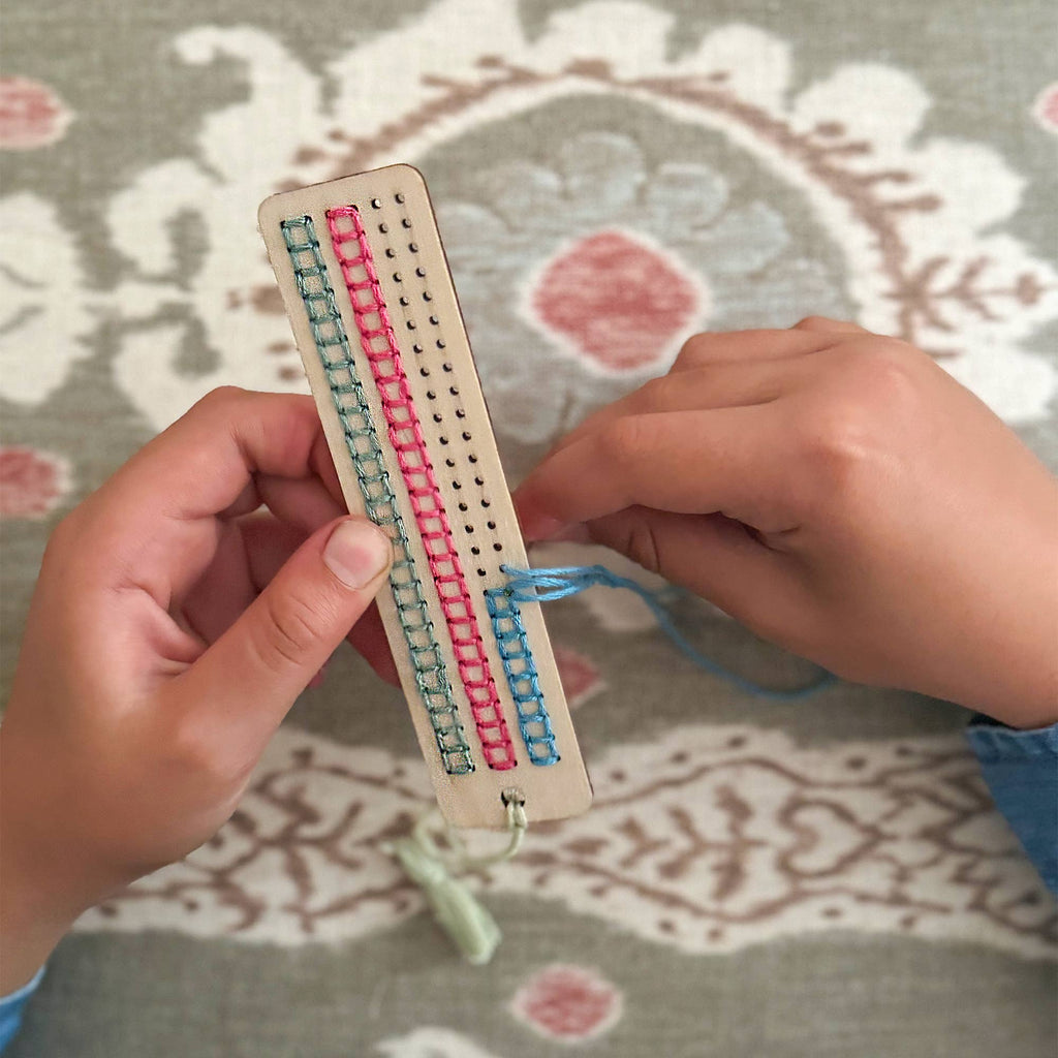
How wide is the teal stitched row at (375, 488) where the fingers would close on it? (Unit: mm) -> Something like 6 millimeters.
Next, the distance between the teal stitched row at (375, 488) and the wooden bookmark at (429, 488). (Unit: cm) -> Approximately 1.2 centimeters.
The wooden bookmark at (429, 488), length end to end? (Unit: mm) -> Somewhere around 143 millimeters.
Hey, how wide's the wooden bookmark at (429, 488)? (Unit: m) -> Around 0.034 meters, I'd say.
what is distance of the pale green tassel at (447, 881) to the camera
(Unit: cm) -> Somewhere near 37.8 centimeters.
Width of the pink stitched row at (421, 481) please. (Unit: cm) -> Somewhere near 0.6 centimeters.
